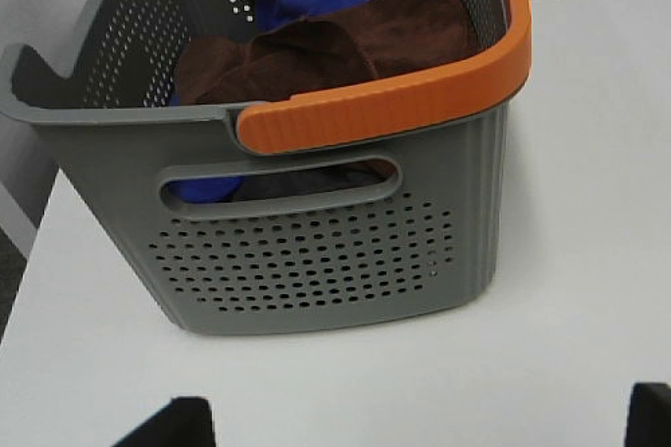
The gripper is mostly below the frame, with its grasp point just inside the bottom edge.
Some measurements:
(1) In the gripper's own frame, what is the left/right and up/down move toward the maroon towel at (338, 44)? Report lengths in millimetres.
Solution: Left by 50mm and up by 49mm
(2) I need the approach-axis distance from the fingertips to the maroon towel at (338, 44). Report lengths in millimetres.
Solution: 423mm
